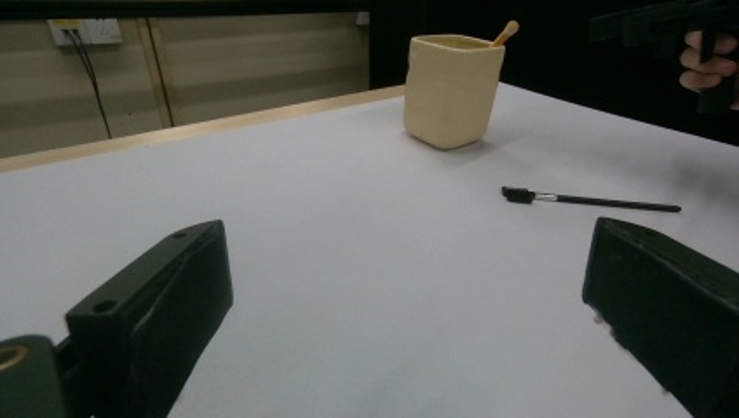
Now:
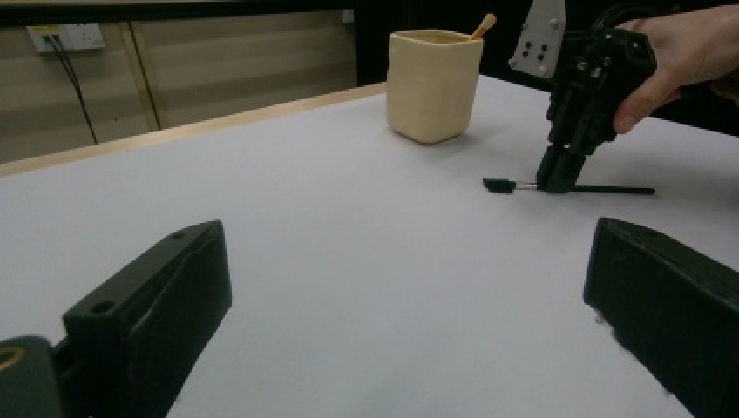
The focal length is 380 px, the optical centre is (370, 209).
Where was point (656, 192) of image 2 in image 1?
[682, 210]
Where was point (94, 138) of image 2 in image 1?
[109, 132]
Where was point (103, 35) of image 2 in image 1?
[121, 31]
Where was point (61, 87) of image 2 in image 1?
[78, 81]
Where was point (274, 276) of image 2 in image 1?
[287, 280]
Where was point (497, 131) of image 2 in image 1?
[515, 139]
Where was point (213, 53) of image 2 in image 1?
[228, 51]
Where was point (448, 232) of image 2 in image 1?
[466, 241]
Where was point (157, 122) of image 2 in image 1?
[170, 119]
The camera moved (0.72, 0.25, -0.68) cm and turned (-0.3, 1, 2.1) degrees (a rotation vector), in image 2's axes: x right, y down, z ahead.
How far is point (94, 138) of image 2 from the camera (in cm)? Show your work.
Match in image 1: (109, 132)
Lens distortion: small
With the camera's turn undone = (109, 132) rotated by (0.3, -1, -2.1) degrees = (96, 139)
Disparity in x = 96 − 94 = 2 px, too small to triangulate
Estimated depth ≈ 126.7 cm
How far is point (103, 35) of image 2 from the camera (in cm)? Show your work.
Match in image 1: (121, 31)
Lens distortion: small
With the camera's turn undone = (121, 31) rotated by (0.3, -1, -2.1) degrees = (104, 36)
Disparity in x = 104 − 103 = 1 px, too small to triangulate
Estimated depth ≈ 118.0 cm
